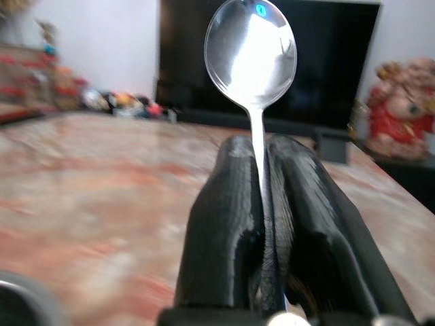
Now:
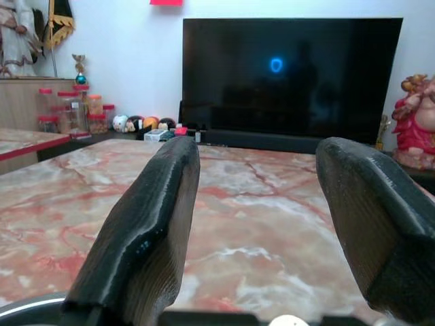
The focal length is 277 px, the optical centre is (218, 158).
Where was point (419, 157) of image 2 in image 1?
[388, 144]
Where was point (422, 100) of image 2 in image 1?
[395, 88]
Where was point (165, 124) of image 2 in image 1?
[140, 103]
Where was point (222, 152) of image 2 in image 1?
[190, 130]
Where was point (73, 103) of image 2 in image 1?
[39, 75]
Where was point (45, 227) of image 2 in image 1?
out of view
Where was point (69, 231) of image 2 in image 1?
[1, 205]
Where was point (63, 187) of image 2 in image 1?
[7, 160]
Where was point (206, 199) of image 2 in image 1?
[162, 175]
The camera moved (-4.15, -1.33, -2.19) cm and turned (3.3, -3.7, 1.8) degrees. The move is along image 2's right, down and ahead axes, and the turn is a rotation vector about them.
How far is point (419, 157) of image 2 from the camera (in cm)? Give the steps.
In image 1: (388, 144)
Lens distortion: small
Corrected for the turn = (388, 144) rotated by (-3.3, 3.7, -1.8) degrees = (413, 154)
Parallax in x = 413 - 419 = -6 px, too small to triangulate
Estimated depth ~ 127.1 cm
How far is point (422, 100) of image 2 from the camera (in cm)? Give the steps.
In image 1: (395, 88)
Lens distortion: small
Corrected for the turn = (395, 88) rotated by (-3.3, 3.7, -1.8) degrees = (416, 96)
Parallax in x = 416 - 422 = -6 px, too small to triangulate
Estimated depth ~ 125.7 cm
